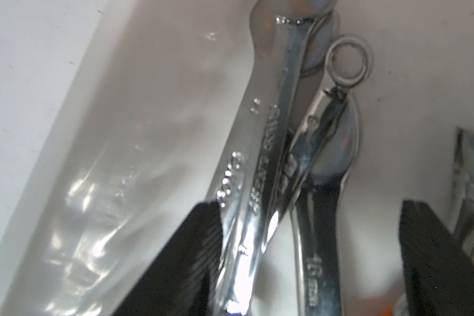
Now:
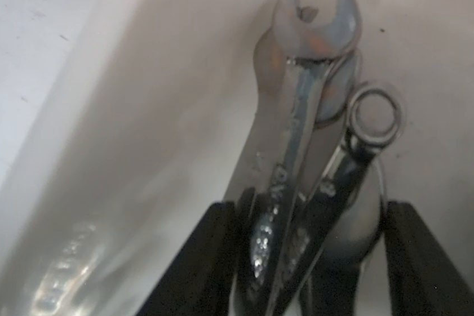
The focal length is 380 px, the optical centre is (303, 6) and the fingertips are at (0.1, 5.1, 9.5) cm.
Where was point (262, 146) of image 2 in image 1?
[258, 93]
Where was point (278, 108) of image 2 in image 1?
[270, 61]
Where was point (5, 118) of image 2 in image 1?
[55, 77]
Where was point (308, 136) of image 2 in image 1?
[295, 82]
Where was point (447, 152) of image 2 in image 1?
[420, 96]
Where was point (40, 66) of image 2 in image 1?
[82, 36]
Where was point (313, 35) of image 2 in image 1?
out of view
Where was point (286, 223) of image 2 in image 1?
[279, 151]
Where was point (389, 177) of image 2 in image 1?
[367, 116]
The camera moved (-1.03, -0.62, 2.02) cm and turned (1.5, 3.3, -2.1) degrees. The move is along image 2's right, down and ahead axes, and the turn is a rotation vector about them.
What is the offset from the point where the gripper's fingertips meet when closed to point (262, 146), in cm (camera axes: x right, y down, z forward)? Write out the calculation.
Same point in image 1: (258, 93)
Lens distortion: small
With the camera's turn undone = (258, 93) rotated by (-1.5, -3.3, 2.1) degrees = (232, 102)
Shift in y = 102 − 146 = -44 px
Pixels from centre = 102 − 6 = 96 px
Depth = (focal length × move down − pixels from centre × move ahead) ÷ shift = (380 × (-0.62) − 96 × 2.02) ÷ (-44) = (-235.6 − 193.92) ÷ (-44) = -429.52 ÷ (-44) = 9.8 cm
Right of the camera ≈ -1.0 cm
Down from the camera ≈ 3.4 cm
Offset = (right, down, depth) − fingertips = (-1.0, 3.4, 9.8) − (0.1, 5.1, 9.5) = (-1.1, -1.7, 0.3) cm
Between the fingers? maybe
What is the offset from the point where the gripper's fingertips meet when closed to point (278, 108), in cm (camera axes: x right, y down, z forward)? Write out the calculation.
Same point in image 1: (270, 61)
Lens distortion: small
With the camera's turn undone = (270, 61) rotated by (-1.5, -3.3, 2.1) degrees = (245, 70)
Shift in y = 70 − 108 = -38 px
Pixels from centre = 70 − 6 = 64 px
Depth = (focal length × move down − pixels from centre × move ahead) ÷ shift = (380 × (-0.62) − 64 × 2.02) ÷ (-38) = (-235.6 − 129.28) ÷ (-38) = -364.88 ÷ (-38) = 9.6 cm
Right of the camera ≈ -0.6 cm
Down from the camera ≈ 2.4 cm
Offset = (right, down, depth) − fingertips = (-0.6, 2.4, 9.6) − (0.1, 5.1, 9.5) = (-0.7, -2.7, 0.1) cm
Between the fingers? no
